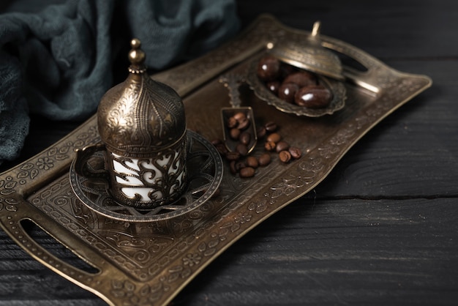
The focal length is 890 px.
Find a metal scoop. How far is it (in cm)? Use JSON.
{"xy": [237, 113], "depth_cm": 77.9}
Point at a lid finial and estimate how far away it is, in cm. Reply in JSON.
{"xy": [136, 57], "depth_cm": 63.1}
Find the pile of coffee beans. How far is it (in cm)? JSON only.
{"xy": [260, 160], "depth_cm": 73.3}
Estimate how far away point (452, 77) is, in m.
0.87
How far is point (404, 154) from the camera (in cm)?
76.8
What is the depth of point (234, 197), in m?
0.70
